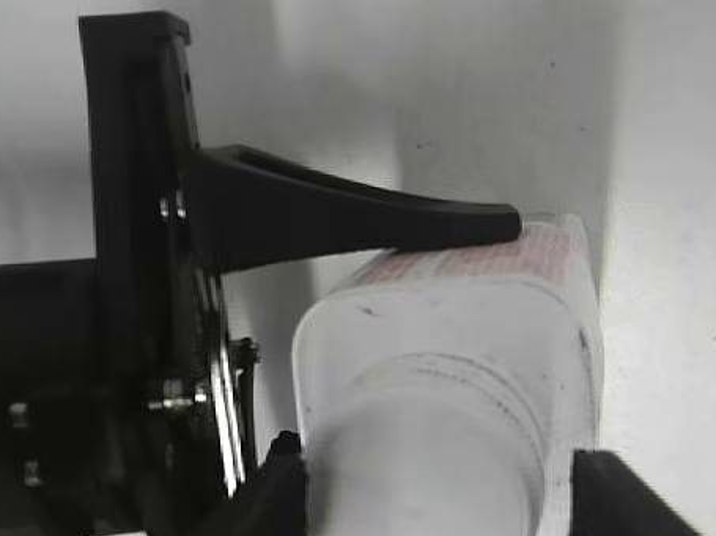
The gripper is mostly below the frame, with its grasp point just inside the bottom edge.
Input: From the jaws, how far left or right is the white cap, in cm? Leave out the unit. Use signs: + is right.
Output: -0.2
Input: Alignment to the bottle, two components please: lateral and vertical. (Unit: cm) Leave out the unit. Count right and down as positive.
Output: +0.2, -2.0
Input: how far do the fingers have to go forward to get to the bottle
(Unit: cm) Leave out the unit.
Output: 0.9
